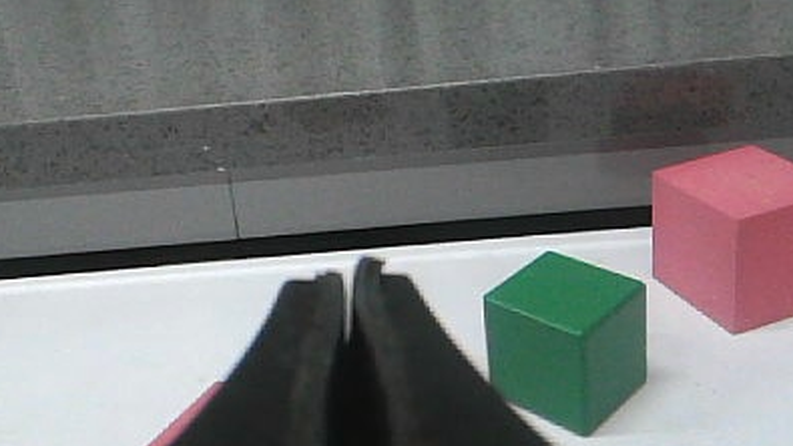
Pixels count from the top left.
(1) If someone slid the green cube seen at <567, 340> farther out on the gripper's same side, would it move right or left as seen by the camera?
Solution: Right
(2) Putting the green cube seen at <567, 340> and the pink cube seen at <747, 236> in a lunchbox without changing their sideways order in the image, on which side does the green cube seen at <567, 340> end up: right or left?
Solution: Left
(3) To move the pink cube seen at <747, 236> toward the frame edge it is already nearest, should the wrist yaw left or right?
Solution: Left
